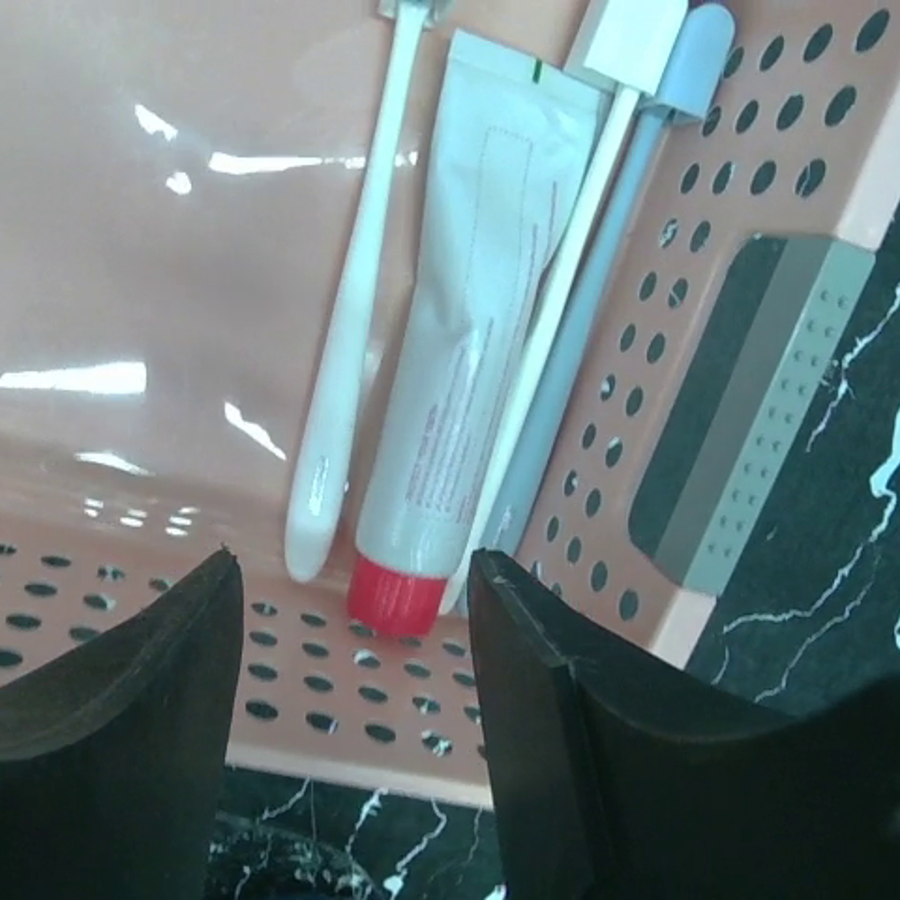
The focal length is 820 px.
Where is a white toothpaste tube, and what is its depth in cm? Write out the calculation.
Location: (516, 111)
Opposite edges: (415, 631), (530, 56)
Size in pixels = sqrt((530 - 415)**2 + (631 - 56)**2) = 586 px
Physical size ~ 15.8 cm
Distance from the camera = focal length * physical size / size in pixels = 820 * 15.8 / 586 = 22.1 cm
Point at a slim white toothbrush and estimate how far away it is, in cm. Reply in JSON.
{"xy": [334, 402], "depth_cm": 23.7}
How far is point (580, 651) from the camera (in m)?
0.09
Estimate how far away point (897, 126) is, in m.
0.15
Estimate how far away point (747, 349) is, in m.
0.18
